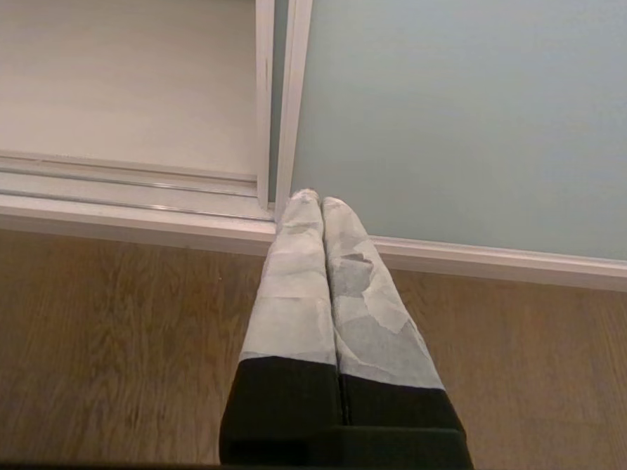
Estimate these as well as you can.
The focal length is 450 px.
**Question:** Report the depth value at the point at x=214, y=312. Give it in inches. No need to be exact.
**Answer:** 29 inches.

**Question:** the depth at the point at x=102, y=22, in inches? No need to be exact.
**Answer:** 34 inches.

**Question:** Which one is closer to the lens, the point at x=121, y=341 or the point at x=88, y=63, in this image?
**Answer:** The point at x=121, y=341.

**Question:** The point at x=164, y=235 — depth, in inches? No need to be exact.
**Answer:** 29 inches.

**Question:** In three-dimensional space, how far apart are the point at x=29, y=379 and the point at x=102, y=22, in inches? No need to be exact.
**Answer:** 27 inches.

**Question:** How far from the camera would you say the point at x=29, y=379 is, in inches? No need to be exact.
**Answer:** 26 inches.

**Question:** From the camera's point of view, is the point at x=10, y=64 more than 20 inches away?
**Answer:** Yes.

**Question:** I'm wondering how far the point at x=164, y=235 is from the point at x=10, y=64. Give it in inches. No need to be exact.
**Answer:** 18 inches.

